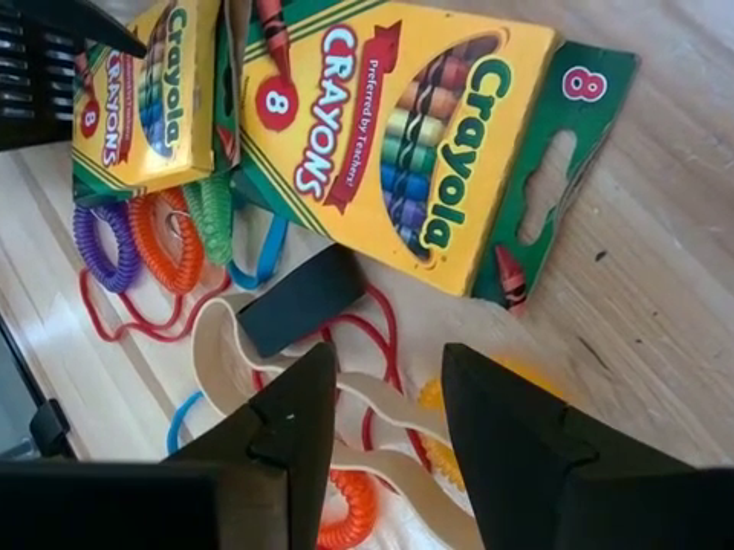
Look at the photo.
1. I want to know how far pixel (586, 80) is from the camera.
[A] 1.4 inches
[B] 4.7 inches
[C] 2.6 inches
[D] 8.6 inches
B
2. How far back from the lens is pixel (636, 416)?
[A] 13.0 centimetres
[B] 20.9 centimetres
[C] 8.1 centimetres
A
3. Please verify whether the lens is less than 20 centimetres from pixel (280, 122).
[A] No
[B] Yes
B
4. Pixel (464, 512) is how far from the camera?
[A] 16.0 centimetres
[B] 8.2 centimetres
A
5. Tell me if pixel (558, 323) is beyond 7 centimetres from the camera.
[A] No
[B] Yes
B
